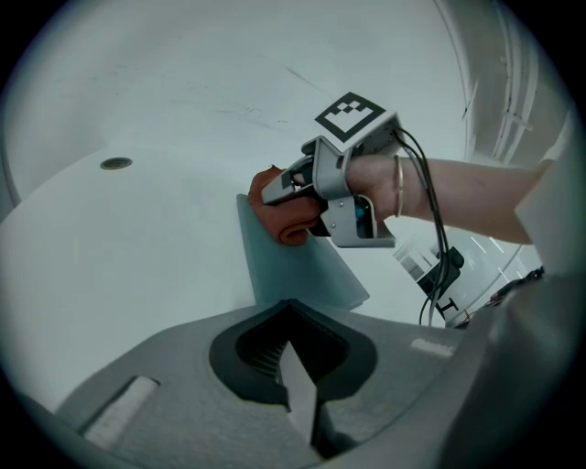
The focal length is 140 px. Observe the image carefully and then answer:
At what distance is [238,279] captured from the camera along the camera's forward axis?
0.136 meters

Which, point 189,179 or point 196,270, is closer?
point 196,270

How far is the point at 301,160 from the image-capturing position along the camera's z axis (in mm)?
143

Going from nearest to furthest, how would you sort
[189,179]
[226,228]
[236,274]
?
[236,274] → [226,228] → [189,179]

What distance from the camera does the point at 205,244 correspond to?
0.146 meters

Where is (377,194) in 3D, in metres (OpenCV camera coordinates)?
(0.080, -0.036, 0.116)

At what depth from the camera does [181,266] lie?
0.371 ft

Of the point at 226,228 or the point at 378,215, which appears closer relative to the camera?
the point at 378,215

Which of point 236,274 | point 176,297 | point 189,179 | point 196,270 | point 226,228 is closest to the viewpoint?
point 176,297

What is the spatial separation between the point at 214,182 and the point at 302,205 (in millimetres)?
206

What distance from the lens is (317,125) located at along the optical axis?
0.386ft

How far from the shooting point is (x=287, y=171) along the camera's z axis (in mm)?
156

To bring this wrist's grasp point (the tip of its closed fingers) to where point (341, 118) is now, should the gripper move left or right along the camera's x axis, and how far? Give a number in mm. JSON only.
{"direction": "right", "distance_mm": 39}

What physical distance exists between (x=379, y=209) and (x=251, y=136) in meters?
0.356

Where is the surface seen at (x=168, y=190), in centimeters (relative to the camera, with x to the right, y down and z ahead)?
(-19.7, -6.7, 17.0)

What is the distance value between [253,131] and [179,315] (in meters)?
0.398

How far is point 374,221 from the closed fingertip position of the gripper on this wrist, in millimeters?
98

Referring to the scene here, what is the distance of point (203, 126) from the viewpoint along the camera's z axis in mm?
249

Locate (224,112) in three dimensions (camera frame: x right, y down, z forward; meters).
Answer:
(-0.162, -0.289, 0.247)

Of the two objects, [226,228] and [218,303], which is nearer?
[218,303]

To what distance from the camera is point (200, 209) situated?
0.182 meters

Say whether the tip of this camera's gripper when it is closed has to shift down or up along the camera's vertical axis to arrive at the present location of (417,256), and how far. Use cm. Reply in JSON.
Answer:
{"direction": "down", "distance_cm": 26.9}

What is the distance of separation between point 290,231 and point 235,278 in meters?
0.085

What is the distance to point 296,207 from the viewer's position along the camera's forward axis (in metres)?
0.164

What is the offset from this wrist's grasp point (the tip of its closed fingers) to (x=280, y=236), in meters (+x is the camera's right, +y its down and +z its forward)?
(-0.024, -0.048, 0.071)

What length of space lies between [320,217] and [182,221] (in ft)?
0.574

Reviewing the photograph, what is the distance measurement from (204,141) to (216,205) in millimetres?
219
